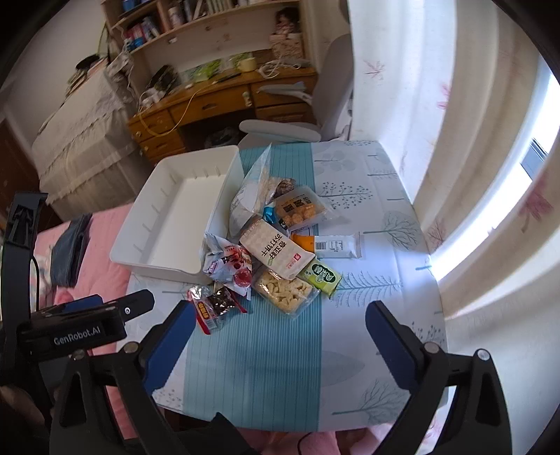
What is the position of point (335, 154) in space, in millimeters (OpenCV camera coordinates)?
(142, -225, 514)

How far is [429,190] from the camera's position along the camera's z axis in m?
0.311

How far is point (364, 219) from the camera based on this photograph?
40.2cm

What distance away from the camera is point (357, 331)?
0.978ft

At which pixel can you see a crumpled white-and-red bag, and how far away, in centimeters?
(224, 263), 29.1 centimeters

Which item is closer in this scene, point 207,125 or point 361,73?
point 361,73

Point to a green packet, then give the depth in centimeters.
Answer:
[322, 276], 33.7 centimeters

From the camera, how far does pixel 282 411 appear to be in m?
0.247

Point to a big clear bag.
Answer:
(249,196)

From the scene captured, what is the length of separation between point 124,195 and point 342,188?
1.605m

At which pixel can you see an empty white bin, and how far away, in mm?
(175, 224), 469 mm

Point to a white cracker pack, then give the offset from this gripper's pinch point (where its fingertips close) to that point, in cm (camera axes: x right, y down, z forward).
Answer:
(276, 251), offset (-0.8, -2.0, 20.5)

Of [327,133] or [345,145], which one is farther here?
[327,133]

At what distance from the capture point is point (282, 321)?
325 mm

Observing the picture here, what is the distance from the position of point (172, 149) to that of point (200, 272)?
1.205 m

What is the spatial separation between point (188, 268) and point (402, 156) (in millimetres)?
539

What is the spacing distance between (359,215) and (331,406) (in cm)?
35.2

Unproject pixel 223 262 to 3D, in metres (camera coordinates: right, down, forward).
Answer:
(-0.079, 0.029, 0.291)

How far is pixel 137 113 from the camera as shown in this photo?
99.7 centimetres

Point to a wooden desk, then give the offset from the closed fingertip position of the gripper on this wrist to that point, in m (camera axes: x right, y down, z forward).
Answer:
(217, 100), offset (-0.339, -0.780, 0.795)

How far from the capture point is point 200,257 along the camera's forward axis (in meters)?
0.311

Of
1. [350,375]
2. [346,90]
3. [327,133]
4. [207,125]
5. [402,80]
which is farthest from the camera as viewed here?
[207,125]

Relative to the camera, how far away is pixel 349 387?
0.253 meters
